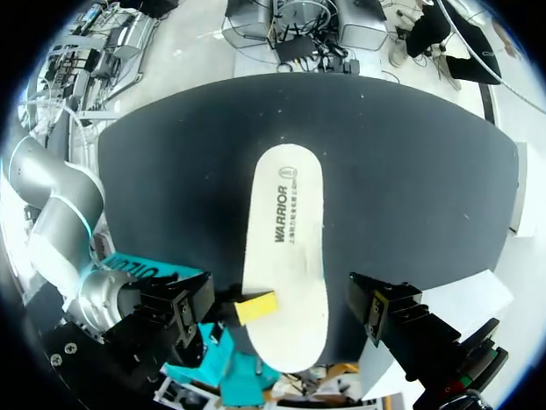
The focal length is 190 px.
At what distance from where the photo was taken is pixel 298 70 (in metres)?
0.762

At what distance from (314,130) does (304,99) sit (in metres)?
0.049

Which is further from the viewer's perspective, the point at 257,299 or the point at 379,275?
the point at 379,275

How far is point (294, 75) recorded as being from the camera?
0.744 ft

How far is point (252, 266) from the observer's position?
6.38 inches

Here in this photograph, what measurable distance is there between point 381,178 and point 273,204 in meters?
0.179

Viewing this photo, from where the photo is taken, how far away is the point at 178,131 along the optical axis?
0.938 ft

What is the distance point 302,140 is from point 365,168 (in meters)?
0.100

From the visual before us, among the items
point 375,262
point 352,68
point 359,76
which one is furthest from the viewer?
point 352,68

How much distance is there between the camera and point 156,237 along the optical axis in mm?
363

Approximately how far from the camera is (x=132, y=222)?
0.376 meters

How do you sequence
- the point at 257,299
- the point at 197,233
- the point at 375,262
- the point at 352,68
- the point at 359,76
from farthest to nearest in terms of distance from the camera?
the point at 352,68 → the point at 197,233 → the point at 375,262 → the point at 359,76 → the point at 257,299

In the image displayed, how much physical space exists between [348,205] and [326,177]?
53mm

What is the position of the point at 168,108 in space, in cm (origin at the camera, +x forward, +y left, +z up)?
(27.9, 20.2, 18.7)

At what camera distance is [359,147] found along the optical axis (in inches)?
9.31

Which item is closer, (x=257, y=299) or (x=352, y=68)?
(x=257, y=299)

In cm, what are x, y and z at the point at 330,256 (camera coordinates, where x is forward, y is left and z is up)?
(28.9, -9.5, -8.5)

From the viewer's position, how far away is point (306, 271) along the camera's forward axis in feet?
0.516

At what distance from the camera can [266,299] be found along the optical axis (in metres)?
0.152

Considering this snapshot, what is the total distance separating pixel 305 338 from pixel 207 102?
0.356 meters

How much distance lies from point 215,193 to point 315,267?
211 millimetres

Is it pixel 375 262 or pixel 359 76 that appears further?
pixel 375 262

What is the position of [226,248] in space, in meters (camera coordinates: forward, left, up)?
(0.325, 0.086, -0.078)
